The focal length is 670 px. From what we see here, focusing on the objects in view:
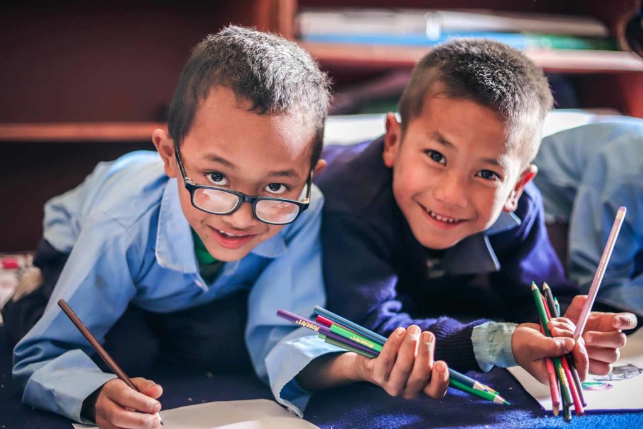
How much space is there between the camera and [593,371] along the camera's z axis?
0.85m

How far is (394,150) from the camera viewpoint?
42.4 inches

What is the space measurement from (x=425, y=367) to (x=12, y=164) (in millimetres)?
1485

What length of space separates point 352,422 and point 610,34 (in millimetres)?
1603

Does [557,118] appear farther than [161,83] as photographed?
No

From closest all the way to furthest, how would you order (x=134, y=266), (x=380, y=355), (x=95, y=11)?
(x=380, y=355) < (x=134, y=266) < (x=95, y=11)

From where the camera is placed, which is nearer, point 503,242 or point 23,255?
point 503,242

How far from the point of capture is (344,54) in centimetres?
171

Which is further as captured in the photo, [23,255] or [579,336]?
[23,255]

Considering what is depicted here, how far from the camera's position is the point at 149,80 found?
1899 millimetres

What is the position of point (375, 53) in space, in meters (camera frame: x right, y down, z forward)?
(0.14, -0.42, 1.74)

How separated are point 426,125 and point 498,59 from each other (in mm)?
148

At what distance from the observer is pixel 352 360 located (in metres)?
0.85

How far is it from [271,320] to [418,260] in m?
0.27

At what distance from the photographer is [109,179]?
3.62 ft

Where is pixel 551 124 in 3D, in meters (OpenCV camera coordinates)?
(0.53, -0.21, 1.54)

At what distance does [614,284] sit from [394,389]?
624 mm

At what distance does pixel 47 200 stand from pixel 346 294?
1.22 metres

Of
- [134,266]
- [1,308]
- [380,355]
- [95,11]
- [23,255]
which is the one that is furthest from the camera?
[95,11]

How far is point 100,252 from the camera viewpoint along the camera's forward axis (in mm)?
904

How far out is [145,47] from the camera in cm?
188

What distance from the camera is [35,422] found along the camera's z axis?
0.82 metres

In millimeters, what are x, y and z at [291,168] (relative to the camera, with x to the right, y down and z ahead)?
(-39, -58, 851)
